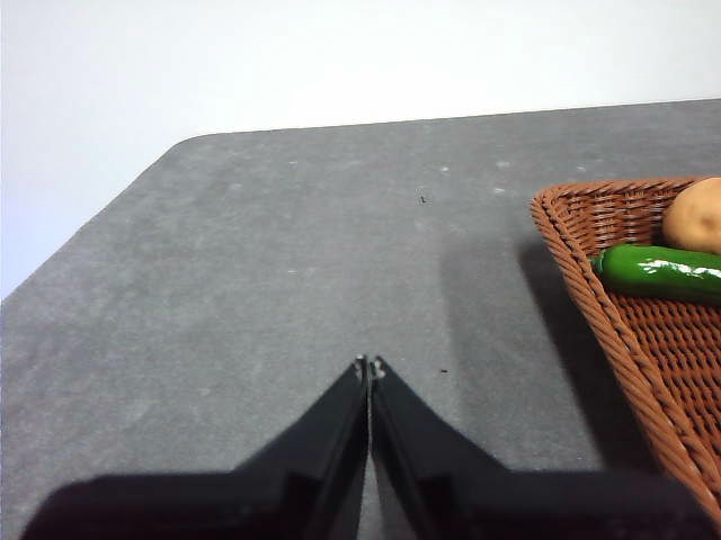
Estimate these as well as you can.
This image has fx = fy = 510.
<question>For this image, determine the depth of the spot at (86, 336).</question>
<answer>35.6 centimetres</answer>
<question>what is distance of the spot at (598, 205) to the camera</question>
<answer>36.0 centimetres</answer>
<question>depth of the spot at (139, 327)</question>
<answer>36.0 centimetres</answer>
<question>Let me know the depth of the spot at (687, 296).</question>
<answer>31.1 centimetres</answer>
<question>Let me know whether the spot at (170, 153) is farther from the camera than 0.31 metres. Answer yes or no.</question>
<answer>yes</answer>
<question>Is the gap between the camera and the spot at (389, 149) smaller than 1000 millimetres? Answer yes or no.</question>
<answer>yes</answer>
